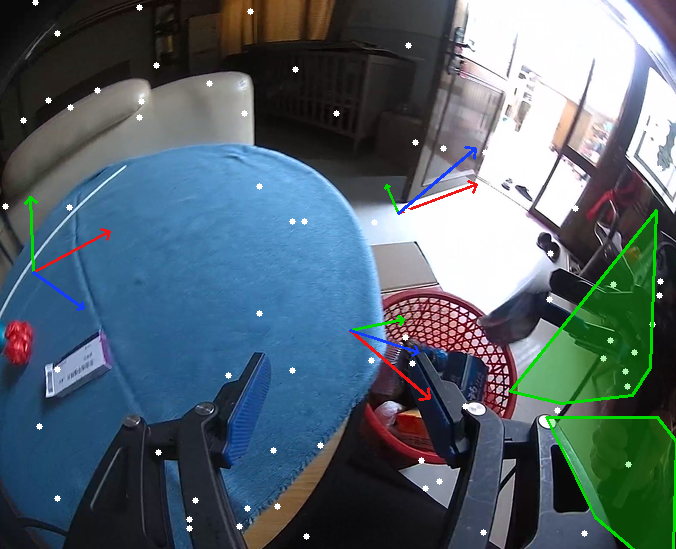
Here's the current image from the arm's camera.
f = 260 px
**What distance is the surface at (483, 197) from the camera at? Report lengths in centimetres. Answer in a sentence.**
From where the picture was taken, the surface at (483, 197) is about 175.2 cm away.

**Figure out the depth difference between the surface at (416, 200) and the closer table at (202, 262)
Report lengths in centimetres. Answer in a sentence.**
The distance from the camera to the surface at (416, 200) minus the distance to the table at (202, 262) comes out to 126.0 cm.

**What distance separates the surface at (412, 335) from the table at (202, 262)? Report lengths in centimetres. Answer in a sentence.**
In the real scene, the surface at (412, 335) and the table at (202, 262) are separated by 33.9 cm, point to point.

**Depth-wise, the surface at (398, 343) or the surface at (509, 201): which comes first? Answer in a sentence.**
Comparing the surface at (398, 343) with the surface at (509, 201), the nearer to the camera is the surface at (398, 343).

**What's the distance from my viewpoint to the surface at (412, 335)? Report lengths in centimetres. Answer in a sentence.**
In this image, the depth of the surface at (412, 335) is roughly 41.7 cm.

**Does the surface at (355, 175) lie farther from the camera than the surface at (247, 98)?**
Yep.

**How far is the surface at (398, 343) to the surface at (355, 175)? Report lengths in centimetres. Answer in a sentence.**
The Euclidean distance from the surface at (398, 343) to the surface at (355, 175) measures 149.1 cm.

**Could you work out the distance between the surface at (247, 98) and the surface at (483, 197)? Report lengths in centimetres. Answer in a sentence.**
Taking depth into account, the surface at (247, 98) and the surface at (483, 197) are 177.6 cm apart.

